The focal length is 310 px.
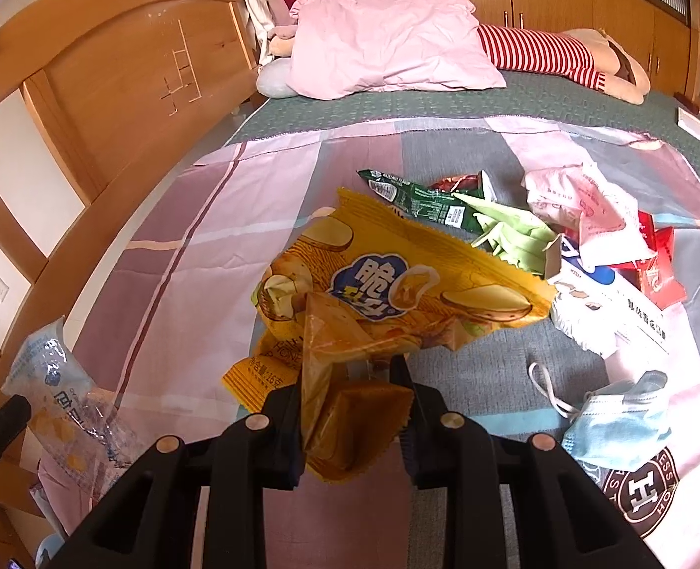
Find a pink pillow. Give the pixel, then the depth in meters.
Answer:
[391, 44], 0.513 meters

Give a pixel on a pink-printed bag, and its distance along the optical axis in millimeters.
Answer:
(579, 201), 183 millimeters

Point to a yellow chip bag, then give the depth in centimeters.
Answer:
[391, 286], 12.0 centimeters

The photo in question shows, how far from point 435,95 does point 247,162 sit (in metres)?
0.393

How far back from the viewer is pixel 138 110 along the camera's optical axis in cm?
35.6

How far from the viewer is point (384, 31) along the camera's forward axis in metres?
0.523

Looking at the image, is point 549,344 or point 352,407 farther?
point 549,344

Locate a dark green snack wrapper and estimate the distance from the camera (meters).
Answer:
[415, 199], 0.269 meters

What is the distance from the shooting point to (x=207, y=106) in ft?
1.735

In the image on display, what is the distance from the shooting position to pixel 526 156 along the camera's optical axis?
331 millimetres

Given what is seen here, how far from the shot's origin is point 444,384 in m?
0.188

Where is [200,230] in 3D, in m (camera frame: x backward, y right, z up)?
(-0.349, -0.187, 0.067)

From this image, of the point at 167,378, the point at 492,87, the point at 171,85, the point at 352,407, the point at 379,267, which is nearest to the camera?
the point at 352,407

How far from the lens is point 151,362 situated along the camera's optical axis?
0.783 feet

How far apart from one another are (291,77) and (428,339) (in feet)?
2.293

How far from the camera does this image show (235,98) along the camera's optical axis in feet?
2.037

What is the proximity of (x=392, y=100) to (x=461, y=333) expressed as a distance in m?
0.569

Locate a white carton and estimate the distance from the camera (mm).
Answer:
(615, 306), 147 mm

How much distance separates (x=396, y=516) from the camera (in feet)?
0.460

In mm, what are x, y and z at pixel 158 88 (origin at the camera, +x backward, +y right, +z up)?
(-386, -347, 353)

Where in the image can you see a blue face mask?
(618,421)

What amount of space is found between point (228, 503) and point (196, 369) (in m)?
0.208

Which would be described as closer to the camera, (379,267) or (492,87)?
(379,267)
